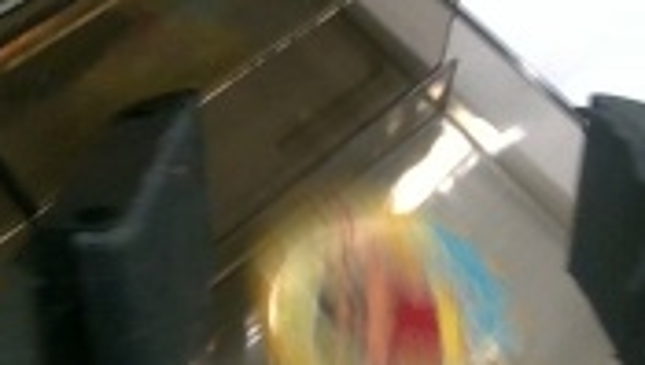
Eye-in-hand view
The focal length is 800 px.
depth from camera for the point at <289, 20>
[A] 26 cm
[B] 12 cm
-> [B] 12 cm
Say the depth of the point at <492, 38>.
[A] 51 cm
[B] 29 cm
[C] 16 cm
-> [C] 16 cm
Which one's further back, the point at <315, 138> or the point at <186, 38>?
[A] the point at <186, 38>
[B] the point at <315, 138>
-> [B] the point at <315, 138>
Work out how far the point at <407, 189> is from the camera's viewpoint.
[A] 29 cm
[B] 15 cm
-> [B] 15 cm
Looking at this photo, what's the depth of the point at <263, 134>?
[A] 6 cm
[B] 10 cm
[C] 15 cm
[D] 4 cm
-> [C] 15 cm
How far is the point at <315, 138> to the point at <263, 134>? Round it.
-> 1 cm
